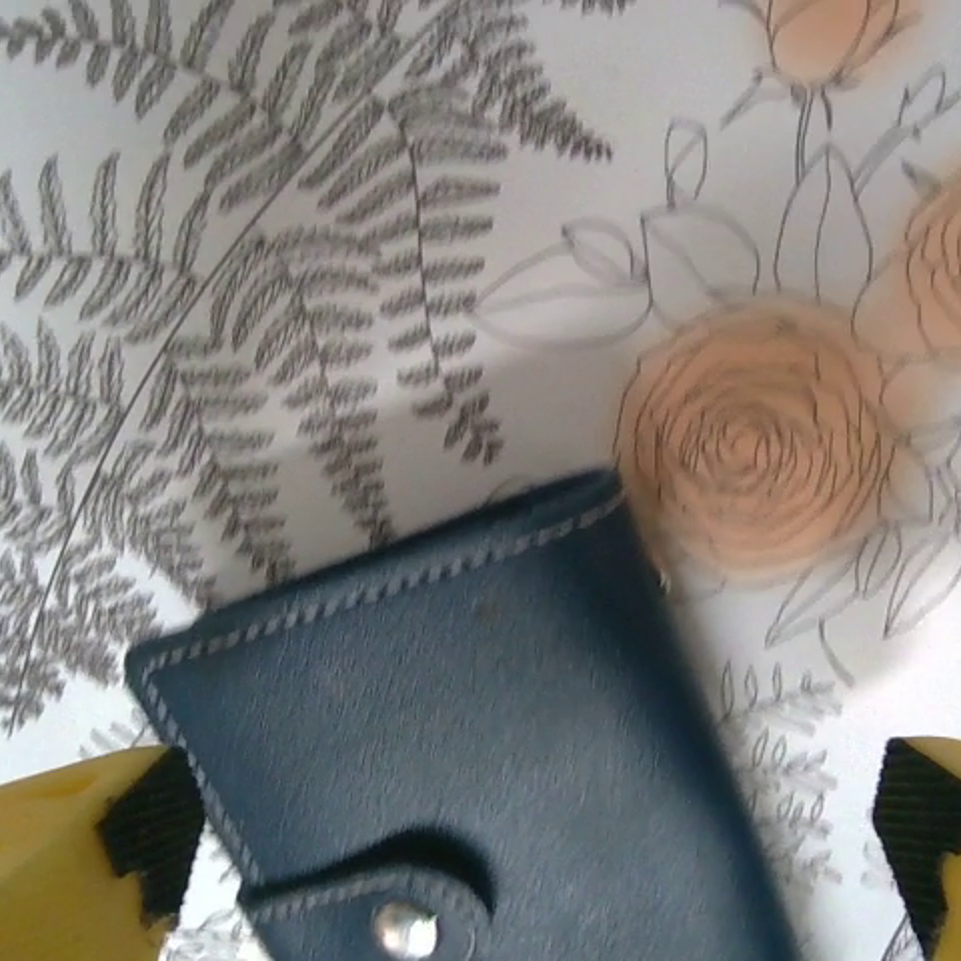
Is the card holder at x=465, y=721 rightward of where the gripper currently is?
Nope.
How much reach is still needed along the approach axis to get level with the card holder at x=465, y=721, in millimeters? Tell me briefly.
Looks like 15mm.
